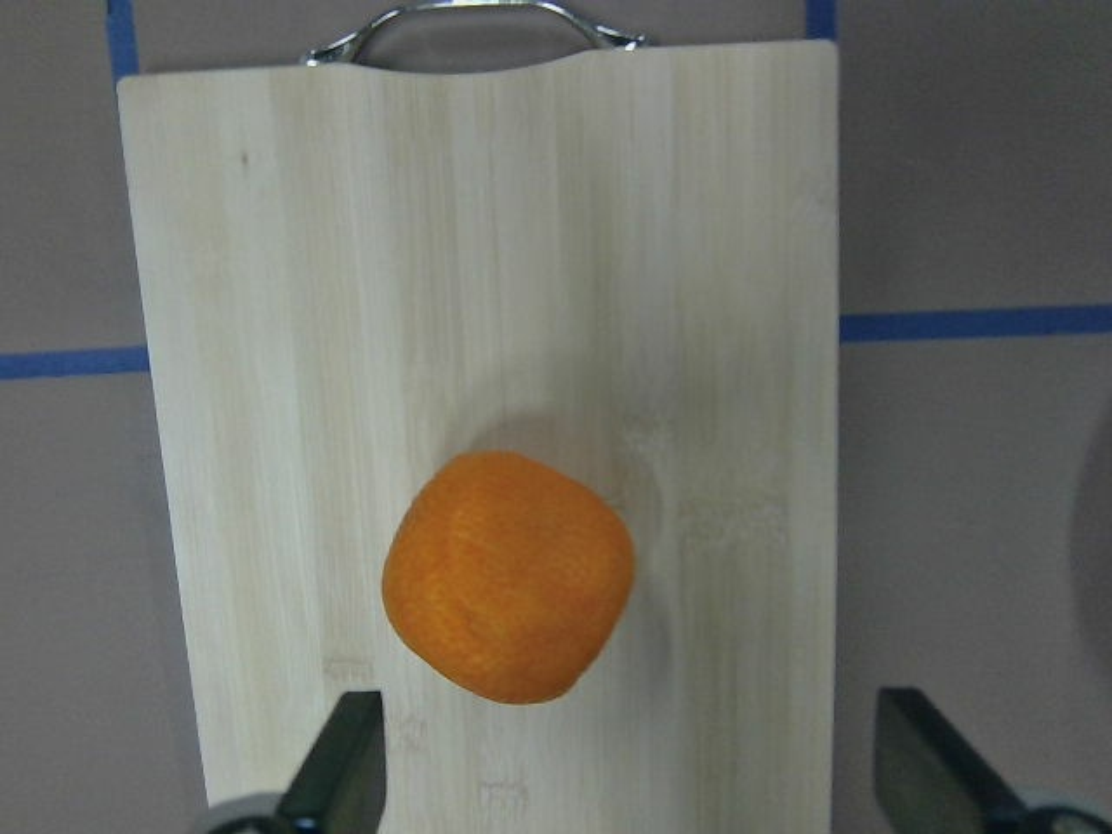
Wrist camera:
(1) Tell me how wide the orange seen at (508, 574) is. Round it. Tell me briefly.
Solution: The estimated width of the orange seen at (508, 574) is 7 centimeters.
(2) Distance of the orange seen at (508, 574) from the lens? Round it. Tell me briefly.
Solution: From the lens, the orange seen at (508, 574) is about 22 centimeters away.
